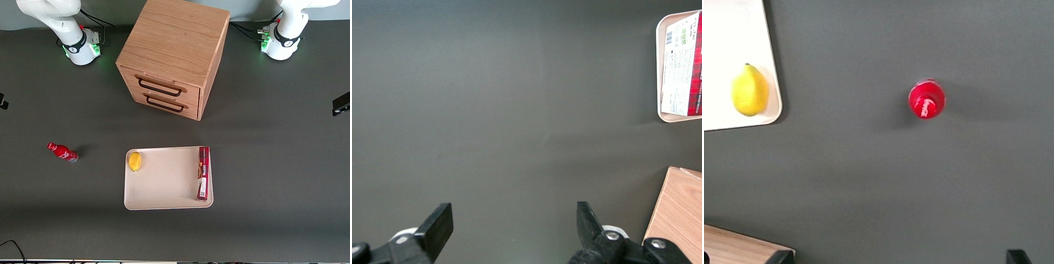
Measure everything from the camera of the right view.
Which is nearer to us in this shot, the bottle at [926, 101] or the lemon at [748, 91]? The bottle.
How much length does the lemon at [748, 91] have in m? Approx. 0.086 m.
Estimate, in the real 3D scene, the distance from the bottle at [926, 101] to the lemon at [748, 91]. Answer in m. Approx. 0.309 m.
